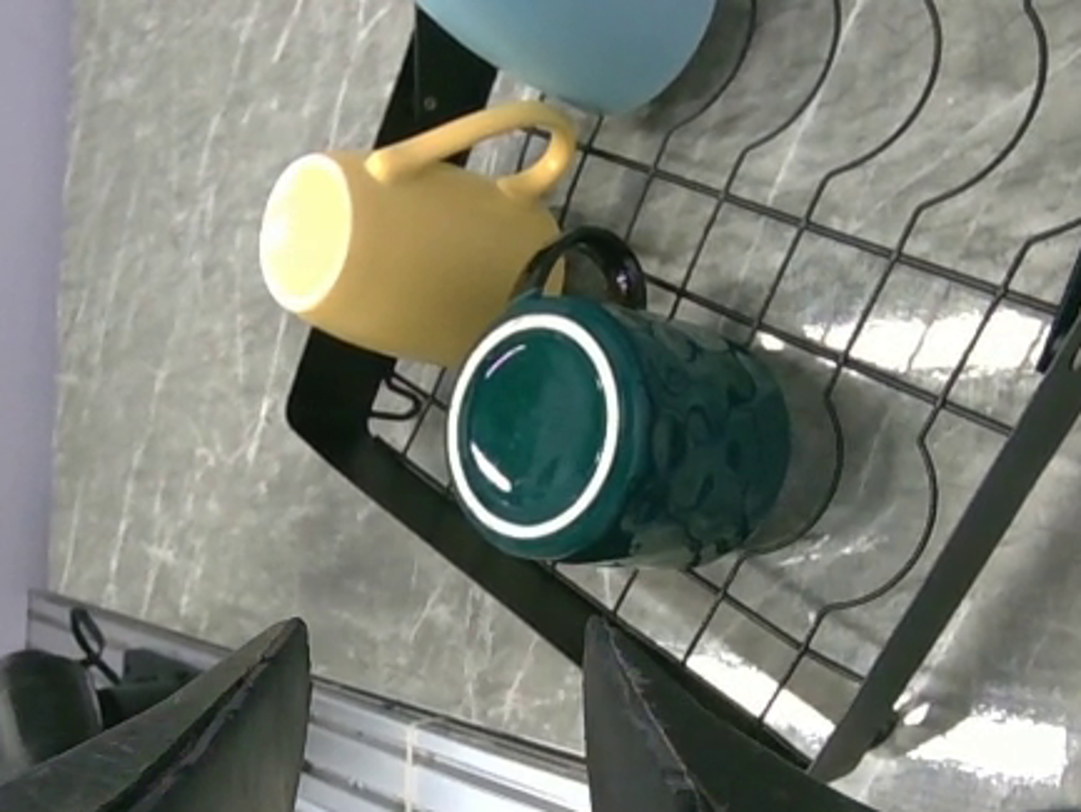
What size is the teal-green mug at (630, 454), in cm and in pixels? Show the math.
Physical size ≈ 10.8 cm
Edge pixels: (488, 332), (736, 545)
Size in the image = √((736 - 488)² + (545 - 332)²) = 327 px
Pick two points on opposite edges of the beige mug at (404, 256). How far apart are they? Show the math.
Physical size ≈ 8.3 cm
Edge pixels: (385, 354), (429, 131)
Size in the image = √((429 - 385)² + (354 - 131)²) = 227 px
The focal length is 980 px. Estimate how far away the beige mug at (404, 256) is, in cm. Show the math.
Depth = focal length × physical size / size in the image = 980 × 8.3 / 227 = 35.8 cm
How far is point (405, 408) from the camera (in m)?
0.492
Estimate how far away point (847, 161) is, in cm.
34.3
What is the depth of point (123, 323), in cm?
73.8
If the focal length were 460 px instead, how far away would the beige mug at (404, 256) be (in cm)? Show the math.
Depth = focal length × physical size / size in the image = 460 × 8.3 / 227 = 16.8 cm
